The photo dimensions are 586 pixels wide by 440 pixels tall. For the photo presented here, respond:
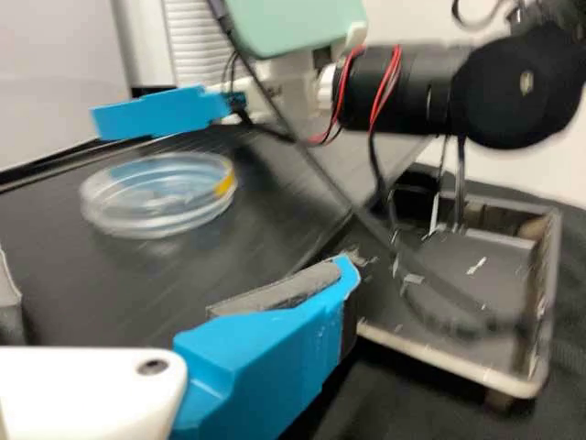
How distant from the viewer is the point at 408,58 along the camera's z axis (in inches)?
8.61

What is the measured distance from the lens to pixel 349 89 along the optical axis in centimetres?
23.1

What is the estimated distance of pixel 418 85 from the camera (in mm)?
214

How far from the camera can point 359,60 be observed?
0.230m

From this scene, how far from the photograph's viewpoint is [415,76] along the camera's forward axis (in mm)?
215

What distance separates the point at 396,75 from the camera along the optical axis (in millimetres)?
218

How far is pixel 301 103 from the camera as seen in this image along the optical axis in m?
0.248

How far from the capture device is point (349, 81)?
230mm
